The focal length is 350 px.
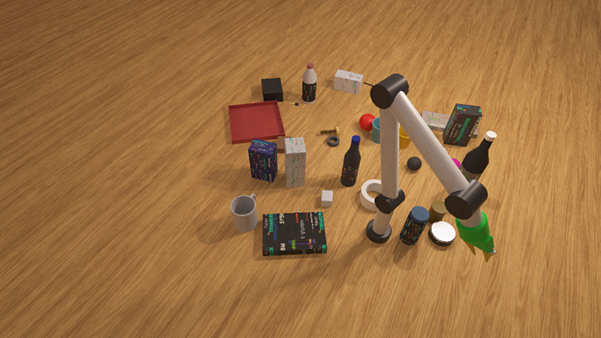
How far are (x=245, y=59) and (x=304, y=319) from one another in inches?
55.14

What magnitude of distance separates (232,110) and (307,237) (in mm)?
754

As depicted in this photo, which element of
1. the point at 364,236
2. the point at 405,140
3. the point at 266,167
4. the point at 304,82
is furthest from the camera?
the point at 304,82

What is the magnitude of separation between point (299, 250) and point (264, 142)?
405mm

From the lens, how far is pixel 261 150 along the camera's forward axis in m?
1.25

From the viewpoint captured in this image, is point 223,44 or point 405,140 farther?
point 223,44

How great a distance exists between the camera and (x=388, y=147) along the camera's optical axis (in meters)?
0.93

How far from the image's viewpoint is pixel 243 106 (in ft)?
5.38

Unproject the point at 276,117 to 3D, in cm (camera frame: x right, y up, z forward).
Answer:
(-10.8, 23.6, 160.9)

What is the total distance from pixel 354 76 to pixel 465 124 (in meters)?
0.56

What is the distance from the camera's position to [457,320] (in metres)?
1.04

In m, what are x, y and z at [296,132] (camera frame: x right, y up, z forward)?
(-0.016, 0.160, 1.549)

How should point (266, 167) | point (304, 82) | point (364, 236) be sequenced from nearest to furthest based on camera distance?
point (364, 236), point (266, 167), point (304, 82)

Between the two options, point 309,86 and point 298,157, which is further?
point 309,86

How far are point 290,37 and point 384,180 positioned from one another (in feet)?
4.54

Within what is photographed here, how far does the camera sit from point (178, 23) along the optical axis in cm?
217.0

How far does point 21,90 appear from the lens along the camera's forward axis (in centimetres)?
170.3

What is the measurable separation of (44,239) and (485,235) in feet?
4.38

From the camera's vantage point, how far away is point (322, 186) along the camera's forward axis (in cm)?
135.3

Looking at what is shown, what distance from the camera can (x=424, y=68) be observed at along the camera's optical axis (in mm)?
1895

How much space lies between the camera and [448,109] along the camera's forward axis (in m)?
1.67

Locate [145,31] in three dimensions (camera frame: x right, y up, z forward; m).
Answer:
(-0.921, 0.818, 2.098)

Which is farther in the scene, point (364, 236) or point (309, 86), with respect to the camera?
point (309, 86)
